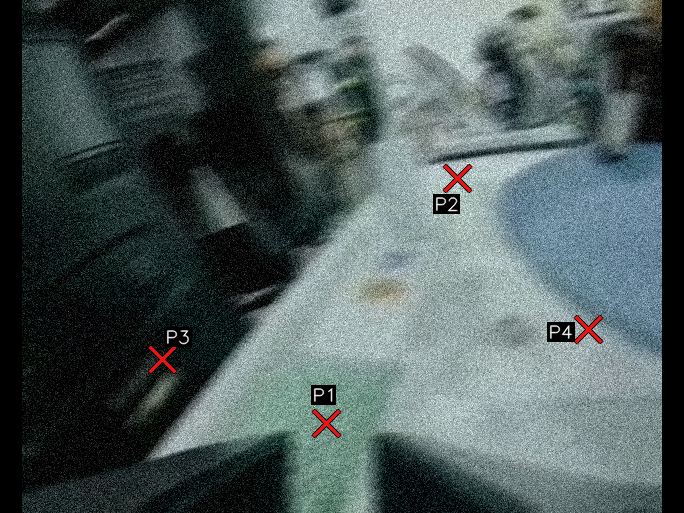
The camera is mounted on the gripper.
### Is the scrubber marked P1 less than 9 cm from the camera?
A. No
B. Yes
A

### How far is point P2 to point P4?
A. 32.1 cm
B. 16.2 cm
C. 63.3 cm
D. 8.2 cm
A

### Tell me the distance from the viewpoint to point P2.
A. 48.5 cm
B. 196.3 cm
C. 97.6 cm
A

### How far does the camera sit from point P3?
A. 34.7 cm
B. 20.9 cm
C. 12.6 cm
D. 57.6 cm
A

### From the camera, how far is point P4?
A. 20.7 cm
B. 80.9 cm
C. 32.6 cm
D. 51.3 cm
C

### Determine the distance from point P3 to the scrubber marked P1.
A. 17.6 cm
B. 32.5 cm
B

